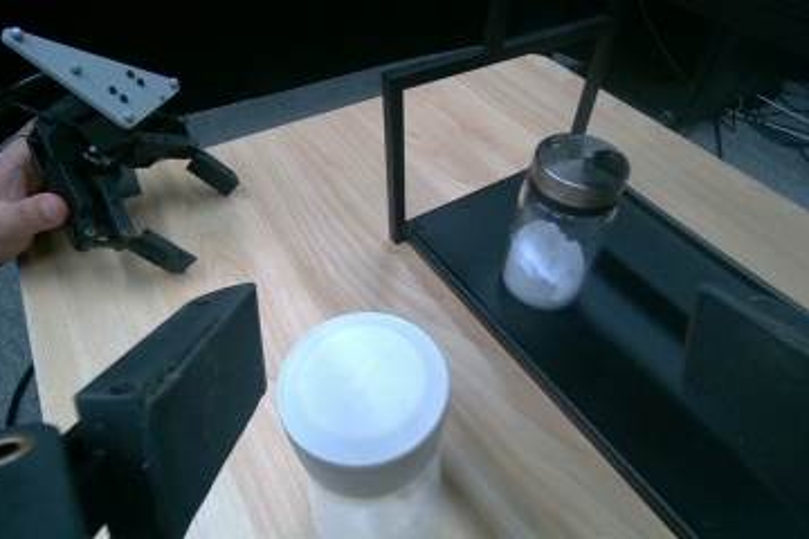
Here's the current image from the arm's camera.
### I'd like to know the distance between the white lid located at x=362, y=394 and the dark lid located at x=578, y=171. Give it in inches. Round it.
7in.

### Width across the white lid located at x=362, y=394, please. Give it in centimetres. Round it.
5cm.

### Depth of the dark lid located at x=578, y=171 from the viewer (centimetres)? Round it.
25cm.

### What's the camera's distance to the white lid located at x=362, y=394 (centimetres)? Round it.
15cm.

